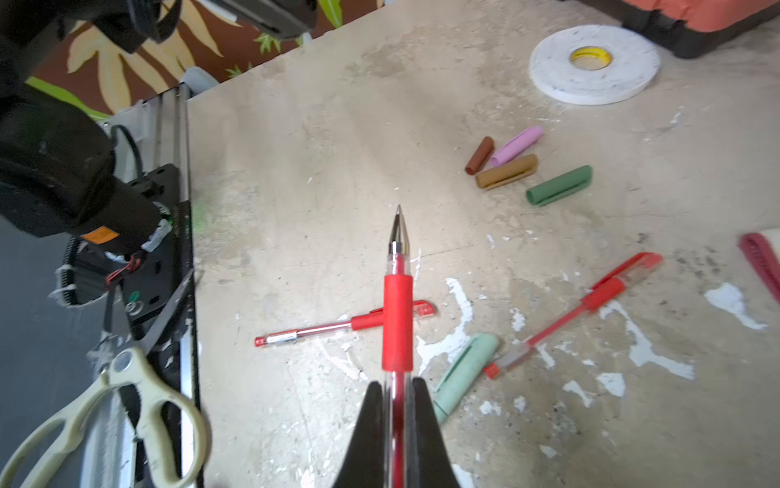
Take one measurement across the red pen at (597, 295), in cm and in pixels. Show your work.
Actual size ≈ 14.8 cm
Edge pixels: (485, 371), (658, 254)
Apparent size = sqrt((658 - 485)^2 + (371 - 254)^2) = 209 px
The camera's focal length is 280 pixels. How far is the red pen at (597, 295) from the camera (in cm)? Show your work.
Distance from the camera = focal length * actual size / apparent size = 280 * 14.8 / 209 = 19.8 cm
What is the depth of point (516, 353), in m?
0.19
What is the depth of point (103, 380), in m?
0.23
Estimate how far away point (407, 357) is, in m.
0.09
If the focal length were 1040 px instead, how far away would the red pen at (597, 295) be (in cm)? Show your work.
Distance from the camera = focal length * actual size / apparent size = 1040 * 14.8 / 209 = 73.6 cm
